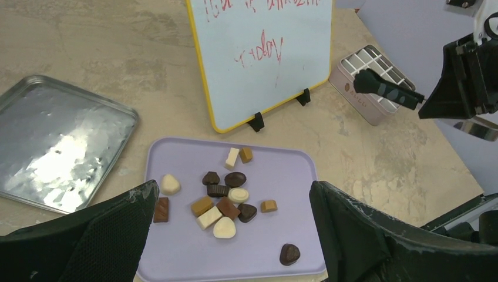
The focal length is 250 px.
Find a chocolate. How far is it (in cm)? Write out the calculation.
Location: (289, 252)
Edge pixels: (289, 244), (289, 265)
Size in the image = 265 - 244 = 21 px
True size ~ 3.1 cm
Depth = focal length * true size / size in the image = 250 * 3.1 / 21 = 36.9 cm
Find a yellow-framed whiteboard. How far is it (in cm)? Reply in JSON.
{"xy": [262, 38], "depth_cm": 43.6}
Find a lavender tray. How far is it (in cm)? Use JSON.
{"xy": [185, 255], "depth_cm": 35.7}
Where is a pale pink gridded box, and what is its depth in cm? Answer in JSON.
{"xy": [374, 107], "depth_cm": 59.9}
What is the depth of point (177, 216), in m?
0.378
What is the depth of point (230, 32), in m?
0.389
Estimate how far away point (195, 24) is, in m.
0.349
